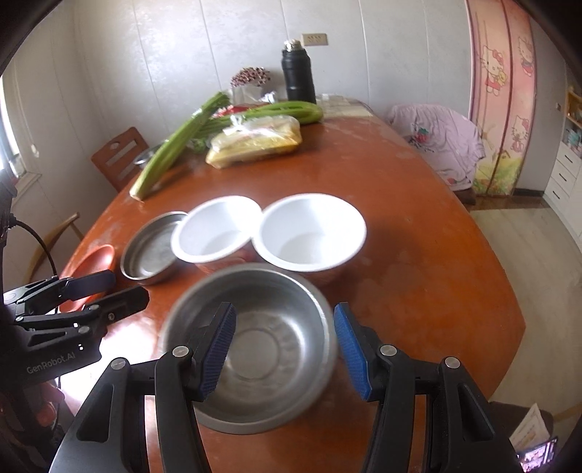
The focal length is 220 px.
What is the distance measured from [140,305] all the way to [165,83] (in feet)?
4.42

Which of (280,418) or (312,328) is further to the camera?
(312,328)

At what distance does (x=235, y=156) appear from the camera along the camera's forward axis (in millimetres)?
443

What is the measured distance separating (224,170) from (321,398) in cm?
46.6

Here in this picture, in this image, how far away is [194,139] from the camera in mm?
551

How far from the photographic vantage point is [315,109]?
58.8 centimetres

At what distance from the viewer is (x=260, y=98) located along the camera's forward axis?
0.67 m

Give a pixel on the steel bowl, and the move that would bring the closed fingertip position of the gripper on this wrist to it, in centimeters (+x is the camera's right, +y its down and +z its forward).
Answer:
[251,345], offset (-3.4, 5.3, 6.4)

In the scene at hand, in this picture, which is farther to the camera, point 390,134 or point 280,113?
point 280,113

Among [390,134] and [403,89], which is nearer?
[390,134]

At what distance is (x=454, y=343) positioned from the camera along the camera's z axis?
0.16 meters

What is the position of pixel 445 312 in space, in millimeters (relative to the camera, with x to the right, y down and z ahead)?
(159, 64, 179)

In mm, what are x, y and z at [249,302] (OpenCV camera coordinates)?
(-36, 52, 210)

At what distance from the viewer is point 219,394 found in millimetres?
158

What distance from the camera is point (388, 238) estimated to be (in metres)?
0.26

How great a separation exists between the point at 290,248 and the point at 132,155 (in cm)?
133.2

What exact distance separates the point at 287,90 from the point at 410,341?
80.4 centimetres

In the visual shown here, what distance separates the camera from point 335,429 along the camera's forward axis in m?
0.13
